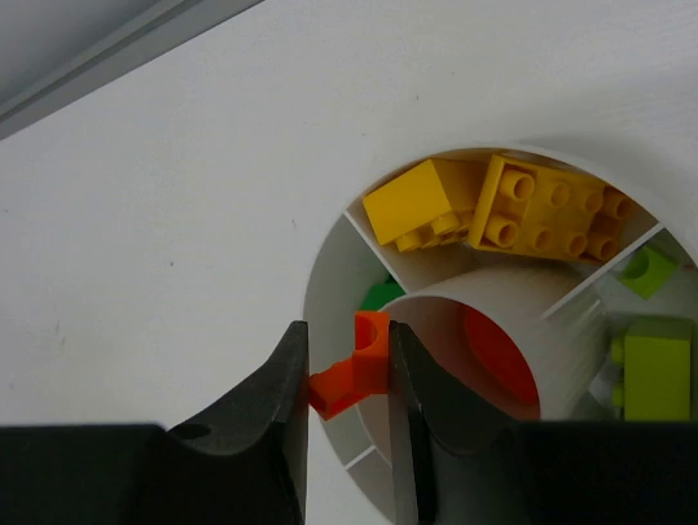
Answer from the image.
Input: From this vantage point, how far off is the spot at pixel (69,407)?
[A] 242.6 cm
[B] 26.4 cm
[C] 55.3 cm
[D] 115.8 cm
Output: [C] 55.3 cm
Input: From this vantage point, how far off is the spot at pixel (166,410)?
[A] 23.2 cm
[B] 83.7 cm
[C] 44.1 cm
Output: [C] 44.1 cm
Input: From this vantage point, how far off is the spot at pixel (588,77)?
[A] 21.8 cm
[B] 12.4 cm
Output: [A] 21.8 cm
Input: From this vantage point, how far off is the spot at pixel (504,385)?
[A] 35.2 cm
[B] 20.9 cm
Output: [B] 20.9 cm
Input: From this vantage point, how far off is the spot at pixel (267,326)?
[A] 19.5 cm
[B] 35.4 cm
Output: [B] 35.4 cm
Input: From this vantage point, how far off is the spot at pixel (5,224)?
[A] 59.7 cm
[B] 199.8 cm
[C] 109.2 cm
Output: [A] 59.7 cm
